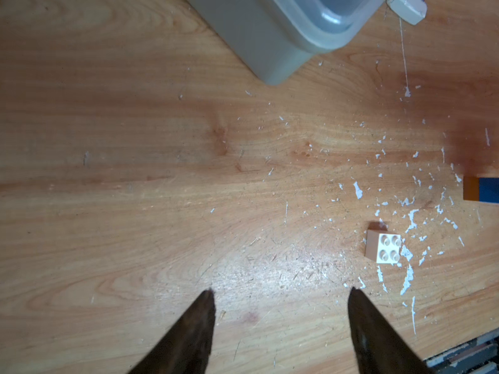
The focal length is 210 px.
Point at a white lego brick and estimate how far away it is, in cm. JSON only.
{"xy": [384, 243], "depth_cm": 24.7}
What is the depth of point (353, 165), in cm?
24.8
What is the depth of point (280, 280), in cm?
22.1
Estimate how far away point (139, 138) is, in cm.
17.7
